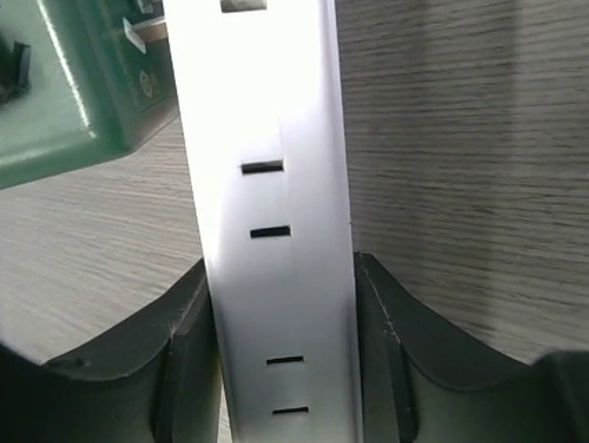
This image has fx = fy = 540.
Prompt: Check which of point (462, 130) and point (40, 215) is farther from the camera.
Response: Probably point (40, 215).

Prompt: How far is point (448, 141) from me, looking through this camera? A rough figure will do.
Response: About 16 centimeters.

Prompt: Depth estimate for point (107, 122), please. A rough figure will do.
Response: It's roughly 10 centimeters from the lens.

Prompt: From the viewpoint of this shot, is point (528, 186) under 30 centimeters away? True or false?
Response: true

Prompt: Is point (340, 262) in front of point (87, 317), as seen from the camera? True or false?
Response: true

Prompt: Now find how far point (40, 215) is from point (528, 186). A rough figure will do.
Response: It's about 33 centimeters.

